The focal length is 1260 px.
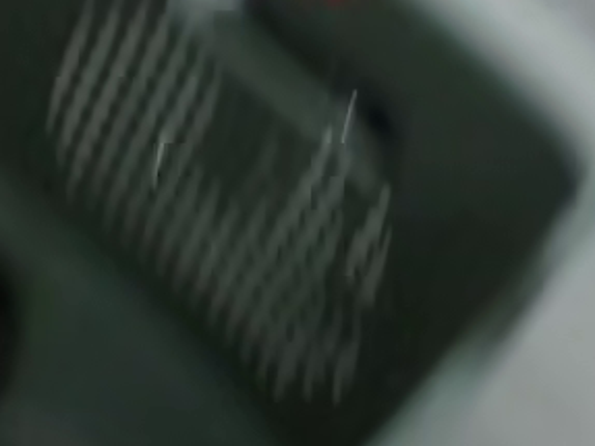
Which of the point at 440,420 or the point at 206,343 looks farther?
the point at 206,343

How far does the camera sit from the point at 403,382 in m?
0.475

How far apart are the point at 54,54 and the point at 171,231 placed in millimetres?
86

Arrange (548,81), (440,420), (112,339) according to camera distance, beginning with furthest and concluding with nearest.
(548,81)
(112,339)
(440,420)

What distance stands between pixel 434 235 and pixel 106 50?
15.3 centimetres

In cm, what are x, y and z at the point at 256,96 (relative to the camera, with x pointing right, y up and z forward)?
(-1.6, 4.8, 47.9)

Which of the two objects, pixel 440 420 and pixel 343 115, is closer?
pixel 440 420

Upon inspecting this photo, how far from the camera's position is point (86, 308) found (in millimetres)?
526

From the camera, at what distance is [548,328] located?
2.171 ft

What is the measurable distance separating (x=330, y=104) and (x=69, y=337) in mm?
145

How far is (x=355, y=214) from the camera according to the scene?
470 millimetres

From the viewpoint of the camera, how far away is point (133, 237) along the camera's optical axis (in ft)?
1.736

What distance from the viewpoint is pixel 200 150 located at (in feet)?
1.638

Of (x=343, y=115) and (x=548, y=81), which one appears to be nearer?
(x=343, y=115)

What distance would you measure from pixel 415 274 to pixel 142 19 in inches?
5.74

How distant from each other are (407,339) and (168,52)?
0.472 ft

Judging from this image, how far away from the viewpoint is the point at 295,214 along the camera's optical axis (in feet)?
1.592

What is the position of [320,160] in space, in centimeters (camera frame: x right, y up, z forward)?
(0.9, 2.3, 47.3)

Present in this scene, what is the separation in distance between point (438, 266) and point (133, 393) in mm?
137

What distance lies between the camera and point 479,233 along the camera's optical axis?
438 mm

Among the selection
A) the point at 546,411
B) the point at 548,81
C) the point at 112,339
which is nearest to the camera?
the point at 112,339

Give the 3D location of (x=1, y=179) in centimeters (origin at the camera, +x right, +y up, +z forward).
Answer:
(-12.9, 1.9, 54.5)

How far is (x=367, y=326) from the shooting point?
0.481 metres
